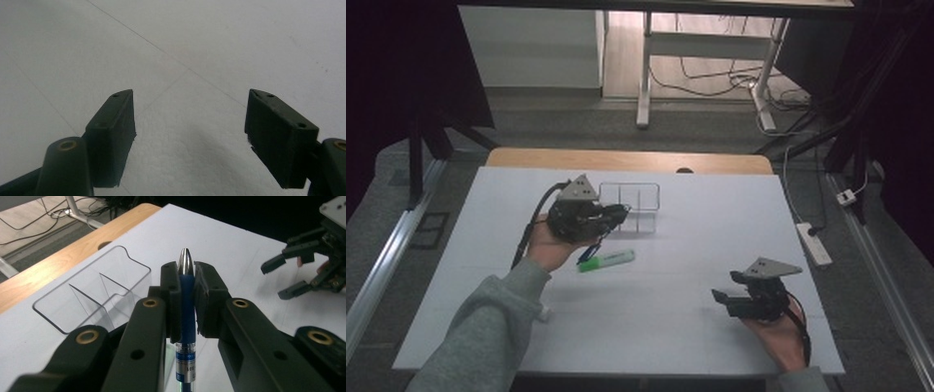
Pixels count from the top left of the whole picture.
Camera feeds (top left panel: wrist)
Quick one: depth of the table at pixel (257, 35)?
18.7cm from the camera.
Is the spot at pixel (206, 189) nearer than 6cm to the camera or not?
nope
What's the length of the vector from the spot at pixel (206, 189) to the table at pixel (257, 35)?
Straight line: 13.8cm.
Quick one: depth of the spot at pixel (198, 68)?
Estimated at 16.9cm.
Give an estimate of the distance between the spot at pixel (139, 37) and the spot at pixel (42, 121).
approx 10.3cm
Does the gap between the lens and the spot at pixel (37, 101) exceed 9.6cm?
yep
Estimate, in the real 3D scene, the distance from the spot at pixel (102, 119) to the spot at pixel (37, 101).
~11.3cm
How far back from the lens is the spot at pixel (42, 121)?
About 14.7cm from the camera.
